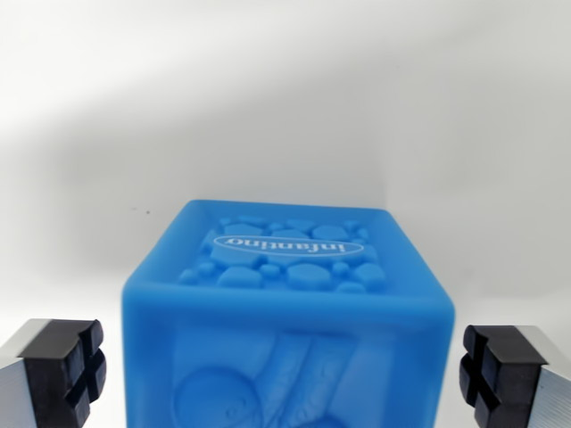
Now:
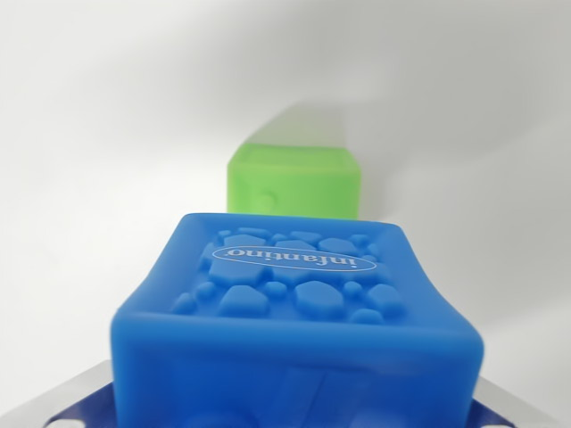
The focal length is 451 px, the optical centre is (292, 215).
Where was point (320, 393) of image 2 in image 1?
moved
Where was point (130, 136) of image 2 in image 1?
out of view
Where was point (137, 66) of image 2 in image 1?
out of view
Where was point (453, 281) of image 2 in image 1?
out of view
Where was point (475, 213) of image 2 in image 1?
out of view
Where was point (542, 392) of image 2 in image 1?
out of view
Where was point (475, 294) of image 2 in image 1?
out of view
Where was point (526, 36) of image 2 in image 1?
out of view
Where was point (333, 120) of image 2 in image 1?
out of view
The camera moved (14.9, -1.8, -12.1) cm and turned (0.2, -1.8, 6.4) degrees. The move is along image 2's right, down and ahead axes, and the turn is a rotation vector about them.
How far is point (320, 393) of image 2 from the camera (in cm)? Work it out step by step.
Match in image 1: it moved, so can't triangulate
Estimated depth: about 7.3 cm
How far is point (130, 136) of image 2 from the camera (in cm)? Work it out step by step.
Match in image 1: out of view, so can't triangulate
Estimated depth: about 22.4 cm
